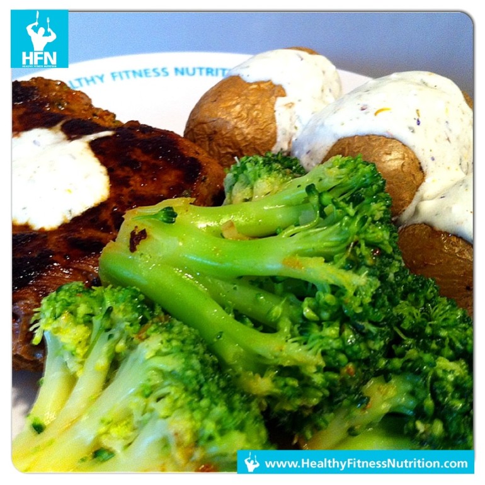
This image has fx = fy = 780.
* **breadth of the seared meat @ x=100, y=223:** 4 inches
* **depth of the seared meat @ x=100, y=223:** 10 inches
